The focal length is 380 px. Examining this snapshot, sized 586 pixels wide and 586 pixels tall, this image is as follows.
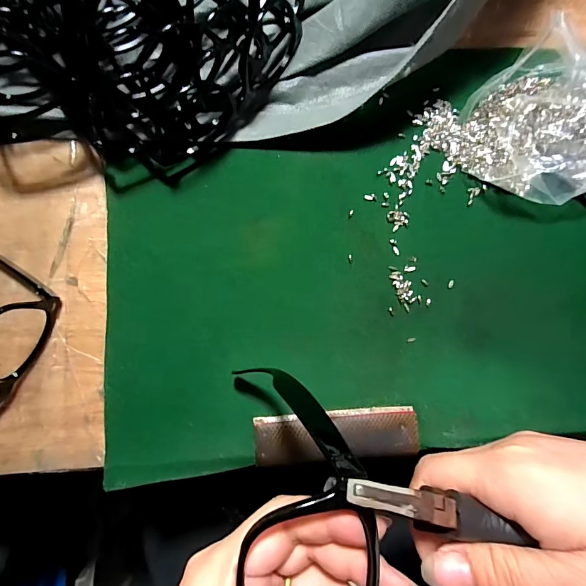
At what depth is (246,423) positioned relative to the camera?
27.6 centimetres

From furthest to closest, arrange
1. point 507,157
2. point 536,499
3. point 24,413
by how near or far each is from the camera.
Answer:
point 507,157 → point 24,413 → point 536,499

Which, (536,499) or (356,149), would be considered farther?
(356,149)

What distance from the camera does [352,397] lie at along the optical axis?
0.929ft

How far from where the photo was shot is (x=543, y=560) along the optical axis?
0.410ft

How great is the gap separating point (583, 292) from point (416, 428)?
0.173m

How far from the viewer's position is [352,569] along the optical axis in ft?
0.480

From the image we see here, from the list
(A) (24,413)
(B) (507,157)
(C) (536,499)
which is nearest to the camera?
(C) (536,499)

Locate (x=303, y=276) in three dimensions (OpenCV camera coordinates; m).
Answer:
(0.008, -0.013, 0.290)

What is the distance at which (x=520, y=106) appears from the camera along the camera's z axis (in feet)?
0.991

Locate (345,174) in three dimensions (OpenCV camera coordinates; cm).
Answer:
(4.1, -9.4, 30.1)

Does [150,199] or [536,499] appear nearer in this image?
[536,499]

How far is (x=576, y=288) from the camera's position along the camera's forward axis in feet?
0.989

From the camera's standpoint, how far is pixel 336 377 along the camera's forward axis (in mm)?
285

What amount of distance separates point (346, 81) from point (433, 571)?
1.012 ft

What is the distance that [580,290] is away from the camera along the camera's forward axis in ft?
0.989

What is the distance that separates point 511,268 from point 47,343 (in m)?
0.355

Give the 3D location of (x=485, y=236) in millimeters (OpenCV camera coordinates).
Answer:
(152, -44, 300)

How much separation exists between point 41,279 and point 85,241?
1.60 inches

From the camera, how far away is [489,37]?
1.052 feet

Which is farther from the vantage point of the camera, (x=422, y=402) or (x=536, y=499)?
(x=422, y=402)

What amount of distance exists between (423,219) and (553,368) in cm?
15.3

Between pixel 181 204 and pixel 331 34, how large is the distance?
16.6 centimetres
